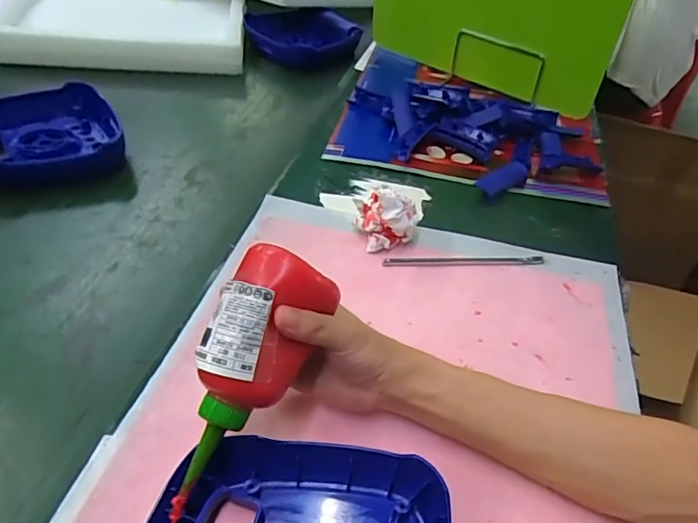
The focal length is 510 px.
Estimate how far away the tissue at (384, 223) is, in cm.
53.4
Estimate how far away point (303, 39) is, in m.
0.835
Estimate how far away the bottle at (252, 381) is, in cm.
31.5
